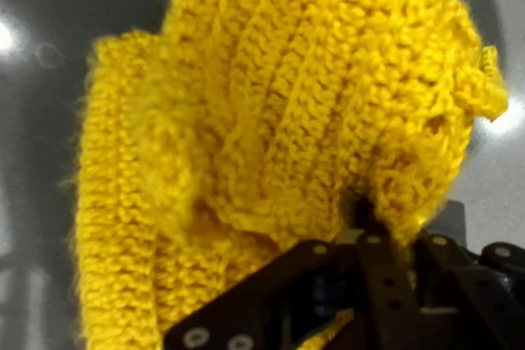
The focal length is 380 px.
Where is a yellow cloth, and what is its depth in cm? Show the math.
Pixel: (293, 105)
Opposite edges: (78, 186), (449, 186)
Apparent size = 449 − 78 = 371 px
True size ≈ 14.6 cm
Depth = focal length × true size / apparent size = 380 × 14.6 / 371 = 15.0 cm
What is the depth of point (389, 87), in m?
0.135
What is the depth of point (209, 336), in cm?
8.4
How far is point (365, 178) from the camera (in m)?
0.146
